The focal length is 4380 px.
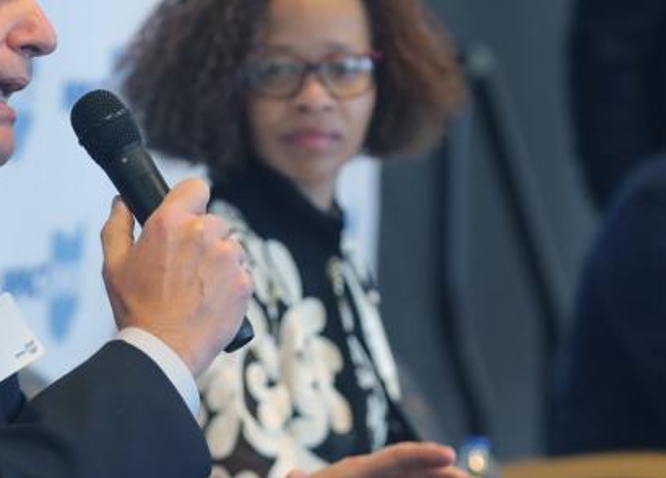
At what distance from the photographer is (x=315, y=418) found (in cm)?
507

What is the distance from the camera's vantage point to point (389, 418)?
5.33 meters

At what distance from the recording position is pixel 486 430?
337 inches

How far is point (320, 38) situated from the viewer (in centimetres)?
539

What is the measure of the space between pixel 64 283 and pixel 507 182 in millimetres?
2369

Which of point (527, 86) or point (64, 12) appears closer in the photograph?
point (64, 12)

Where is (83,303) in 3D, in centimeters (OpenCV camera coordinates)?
(-38, 10, 660)

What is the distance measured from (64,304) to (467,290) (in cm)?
290

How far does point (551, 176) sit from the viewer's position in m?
9.83

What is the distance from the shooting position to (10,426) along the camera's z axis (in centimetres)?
344

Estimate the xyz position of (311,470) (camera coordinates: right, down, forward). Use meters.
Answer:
(-0.02, 0.26, 4.95)

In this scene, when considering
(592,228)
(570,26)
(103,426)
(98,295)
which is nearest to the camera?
(103,426)

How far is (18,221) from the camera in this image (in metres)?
6.30

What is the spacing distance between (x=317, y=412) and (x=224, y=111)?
0.48 metres

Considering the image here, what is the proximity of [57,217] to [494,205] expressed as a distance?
10.3 feet

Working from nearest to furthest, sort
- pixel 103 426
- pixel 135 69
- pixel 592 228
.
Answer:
pixel 103 426
pixel 135 69
pixel 592 228

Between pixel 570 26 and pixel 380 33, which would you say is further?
pixel 570 26

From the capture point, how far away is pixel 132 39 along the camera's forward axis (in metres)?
5.71

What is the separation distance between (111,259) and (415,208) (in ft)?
17.2

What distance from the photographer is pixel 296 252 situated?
5239 millimetres

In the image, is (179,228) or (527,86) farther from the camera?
(527,86)

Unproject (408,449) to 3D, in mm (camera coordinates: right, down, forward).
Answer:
(68, 189, 3936)

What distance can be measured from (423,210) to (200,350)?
5376 millimetres
